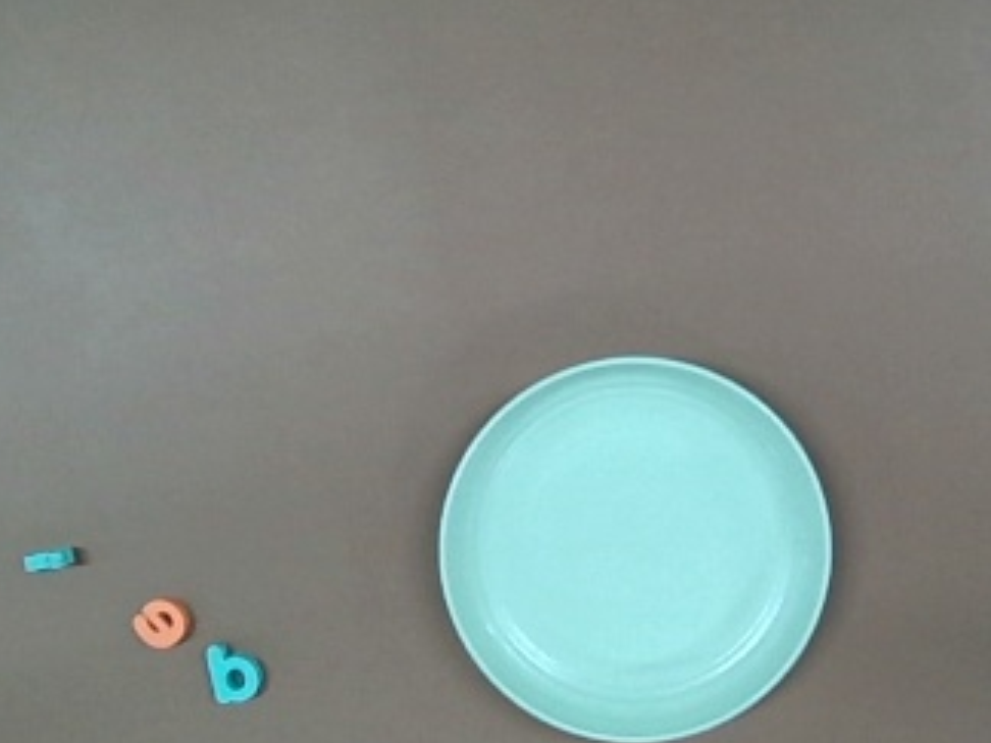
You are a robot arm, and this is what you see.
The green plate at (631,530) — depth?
The green plate at (631,530) sits about 62cm away.
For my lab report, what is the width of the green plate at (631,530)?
My estimate is 20cm.
